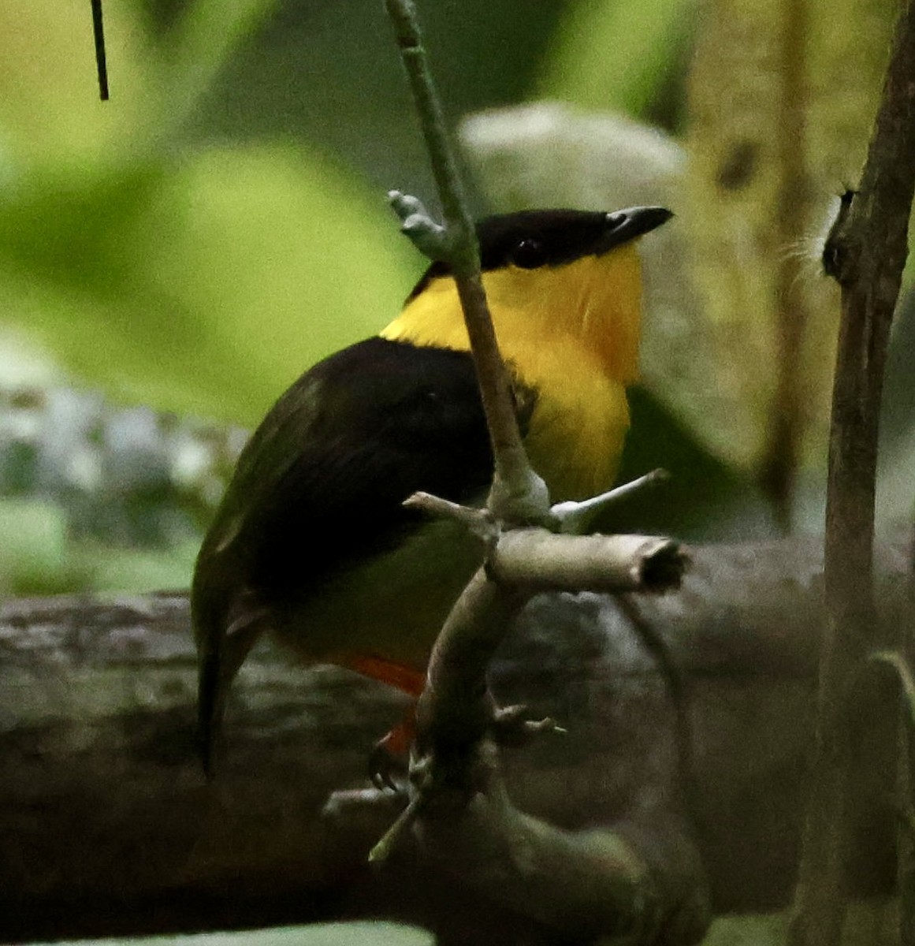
The distance between the lens and the bird is 12.1 inches.
The length of the bird is about 4.4 inches.
